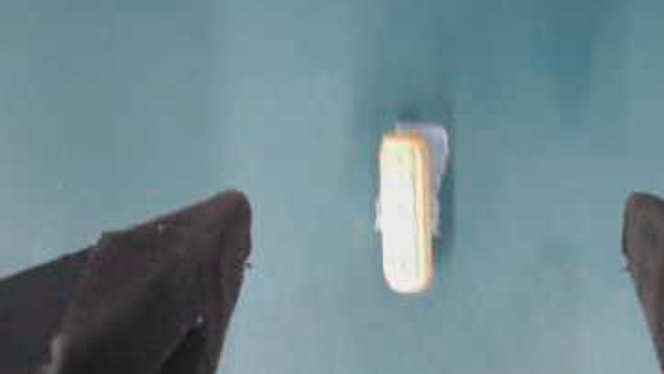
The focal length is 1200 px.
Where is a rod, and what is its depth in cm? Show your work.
Pixel: (407, 208)
Endpoints: (408, 295), (415, 123)
Apparent size = sqrt((415 - 408)**2 + (295 - 123)**2) = 172 px
Real size ~ 2.7 cm
Depth = focal length * real size / apparent size = 1200 * 2.7 / 172 = 18.8 cm
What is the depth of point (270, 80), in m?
0.19
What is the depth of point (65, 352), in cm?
9.7
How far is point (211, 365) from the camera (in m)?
0.15
